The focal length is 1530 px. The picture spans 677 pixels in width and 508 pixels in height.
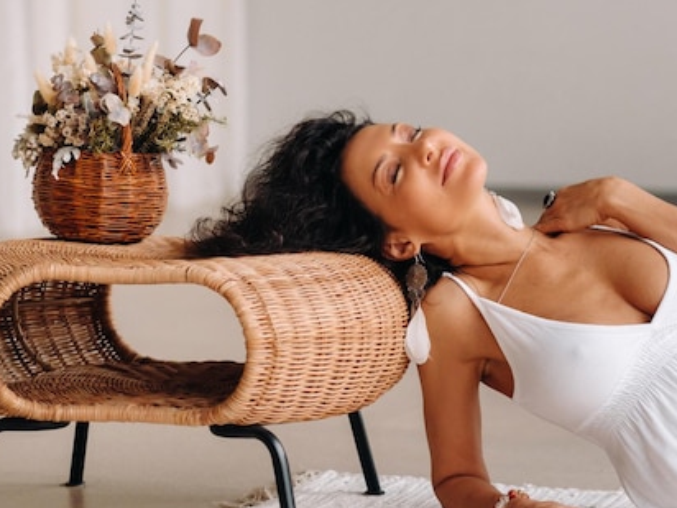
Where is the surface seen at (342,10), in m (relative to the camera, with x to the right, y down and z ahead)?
(0.03, -1.59, 10.02)

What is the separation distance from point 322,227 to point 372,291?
0.15m

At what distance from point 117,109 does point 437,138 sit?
0.61 m

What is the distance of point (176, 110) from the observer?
8.97 feet

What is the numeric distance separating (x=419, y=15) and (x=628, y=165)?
165 centimetres

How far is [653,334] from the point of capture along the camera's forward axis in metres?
2.37

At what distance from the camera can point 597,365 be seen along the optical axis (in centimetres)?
235

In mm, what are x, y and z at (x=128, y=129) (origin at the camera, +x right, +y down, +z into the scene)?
(-369, -220, 2708)

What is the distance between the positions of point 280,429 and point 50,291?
0.81m

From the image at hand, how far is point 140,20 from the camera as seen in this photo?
9.00 feet

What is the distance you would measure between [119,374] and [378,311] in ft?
1.92

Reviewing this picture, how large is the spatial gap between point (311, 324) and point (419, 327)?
23cm

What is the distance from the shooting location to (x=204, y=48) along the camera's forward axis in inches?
113

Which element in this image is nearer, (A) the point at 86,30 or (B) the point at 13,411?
(B) the point at 13,411

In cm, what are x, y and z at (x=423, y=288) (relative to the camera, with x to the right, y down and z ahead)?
(14, 6, 252)

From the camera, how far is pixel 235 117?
32.3ft

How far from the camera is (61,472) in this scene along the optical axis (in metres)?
3.08

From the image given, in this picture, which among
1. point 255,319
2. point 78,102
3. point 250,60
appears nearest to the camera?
point 255,319

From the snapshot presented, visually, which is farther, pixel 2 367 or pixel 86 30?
pixel 86 30

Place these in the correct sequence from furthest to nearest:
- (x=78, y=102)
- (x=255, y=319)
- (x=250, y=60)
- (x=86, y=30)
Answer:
(x=250, y=60), (x=86, y=30), (x=78, y=102), (x=255, y=319)

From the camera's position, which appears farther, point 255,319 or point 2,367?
point 2,367

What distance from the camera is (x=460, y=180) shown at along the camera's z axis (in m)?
2.37

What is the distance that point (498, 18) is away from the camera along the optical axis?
380 inches
